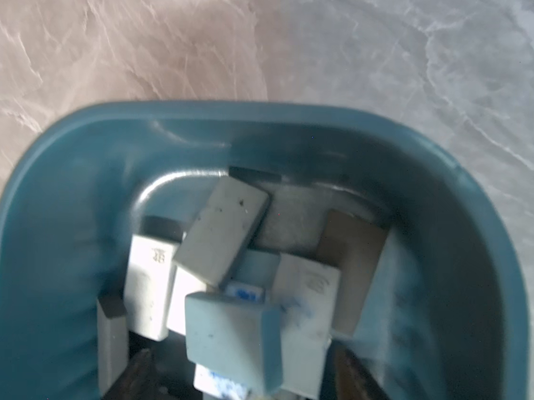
How far laterally do the gripper fingers have to travel to be aligned with the blue eraser seen at (231, 327)?
Answer:
0.6 centimetres left to line up with the blue eraser seen at (231, 327).
In the gripper's own coordinates, how far up or down is the dark teal plastic storage box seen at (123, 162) from its approach axis?
Answer:
Offset is 3.4 centimetres up.
How much left-right adjustment before the fingers are lined up with the dark teal plastic storage box?
Answer:
Should be 5.5 centimetres left.
How far forward, along the gripper's axis, is the dark teal plastic storage box from the tips of the jaws?
Answer:
Still 6.8 centimetres.
How far should the end effector advance along its axis to be level with the blue eraser seen at (231, 327)?
Answer:
Still 2.2 centimetres.
